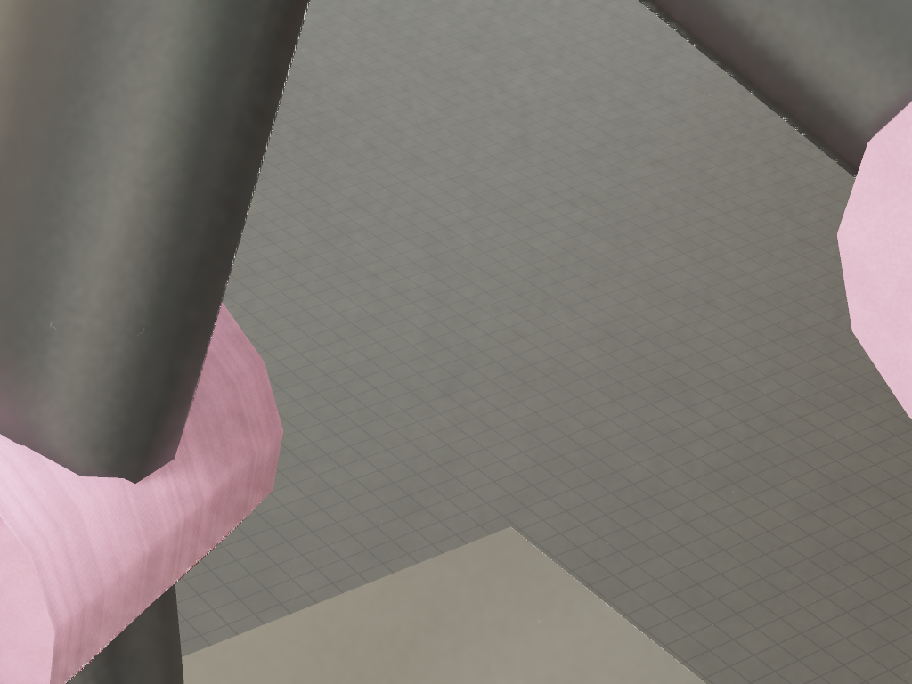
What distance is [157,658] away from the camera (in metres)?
0.56

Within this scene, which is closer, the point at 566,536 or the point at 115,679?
the point at 115,679

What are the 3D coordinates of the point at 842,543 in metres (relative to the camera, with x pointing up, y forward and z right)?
(-0.223, 2.397, 0.427)

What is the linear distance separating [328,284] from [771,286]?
0.60 metres

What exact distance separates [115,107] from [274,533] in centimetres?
200.1

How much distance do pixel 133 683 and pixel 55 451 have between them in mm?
84

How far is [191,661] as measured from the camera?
31.55 inches

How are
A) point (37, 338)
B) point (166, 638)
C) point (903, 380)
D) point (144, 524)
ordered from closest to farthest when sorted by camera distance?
point (903, 380), point (37, 338), point (144, 524), point (166, 638)

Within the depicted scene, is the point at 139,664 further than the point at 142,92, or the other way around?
the point at 139,664

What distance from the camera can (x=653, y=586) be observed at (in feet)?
7.65

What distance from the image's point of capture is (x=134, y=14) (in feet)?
1.41

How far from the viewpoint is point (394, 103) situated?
3.48 meters

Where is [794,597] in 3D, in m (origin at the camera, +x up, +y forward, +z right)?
(-0.272, 2.312, 0.361)

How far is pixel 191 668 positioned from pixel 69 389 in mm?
325

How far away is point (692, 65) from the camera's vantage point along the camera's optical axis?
3.60 metres

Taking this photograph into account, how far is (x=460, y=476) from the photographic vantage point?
252.3 centimetres

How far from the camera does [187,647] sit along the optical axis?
2.24m

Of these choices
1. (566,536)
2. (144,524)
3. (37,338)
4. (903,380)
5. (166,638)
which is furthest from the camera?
(566,536)

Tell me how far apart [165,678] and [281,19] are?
20.2 centimetres

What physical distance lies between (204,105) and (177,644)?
0.604 feet

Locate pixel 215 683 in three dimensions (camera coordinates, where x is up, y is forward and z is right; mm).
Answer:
(-124, 790, -88)

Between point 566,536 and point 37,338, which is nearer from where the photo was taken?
point 37,338

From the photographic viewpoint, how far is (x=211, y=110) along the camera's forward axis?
1.481 feet
